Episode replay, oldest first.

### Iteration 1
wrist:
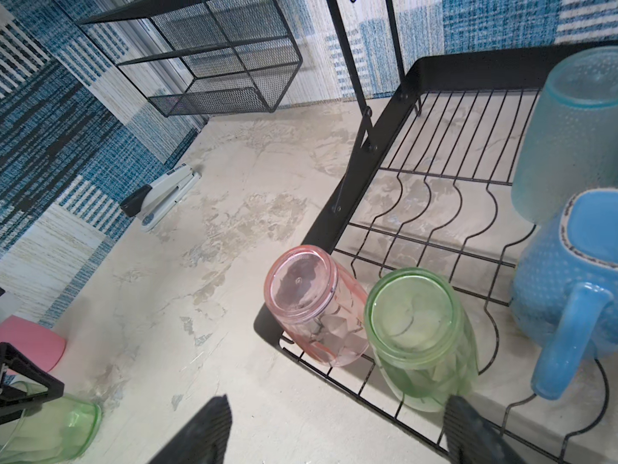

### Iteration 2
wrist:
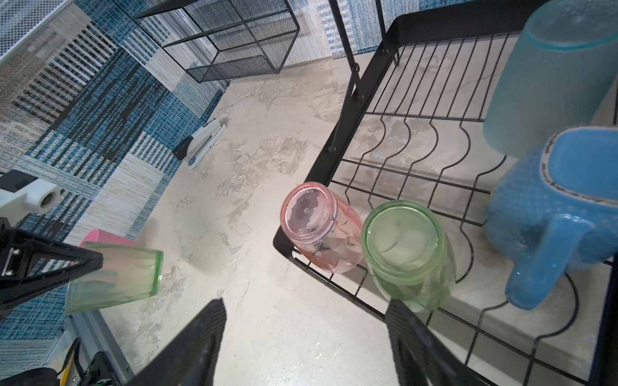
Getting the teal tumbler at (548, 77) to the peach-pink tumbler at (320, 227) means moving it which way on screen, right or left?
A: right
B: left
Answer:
B
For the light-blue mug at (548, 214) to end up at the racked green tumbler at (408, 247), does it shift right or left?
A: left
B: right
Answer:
A
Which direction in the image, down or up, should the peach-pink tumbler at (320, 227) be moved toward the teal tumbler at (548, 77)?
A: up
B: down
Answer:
A
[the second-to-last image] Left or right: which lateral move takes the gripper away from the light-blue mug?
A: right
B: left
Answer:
B
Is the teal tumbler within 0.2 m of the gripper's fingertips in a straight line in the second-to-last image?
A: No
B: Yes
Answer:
A
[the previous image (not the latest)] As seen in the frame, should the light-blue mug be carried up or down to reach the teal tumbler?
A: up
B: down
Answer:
A
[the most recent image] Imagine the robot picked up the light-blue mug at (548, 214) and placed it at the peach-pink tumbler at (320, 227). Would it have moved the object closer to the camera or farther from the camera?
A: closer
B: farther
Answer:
B
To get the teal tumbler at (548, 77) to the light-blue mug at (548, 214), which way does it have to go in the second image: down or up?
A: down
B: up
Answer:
A
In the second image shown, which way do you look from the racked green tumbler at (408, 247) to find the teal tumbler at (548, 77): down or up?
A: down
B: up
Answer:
B
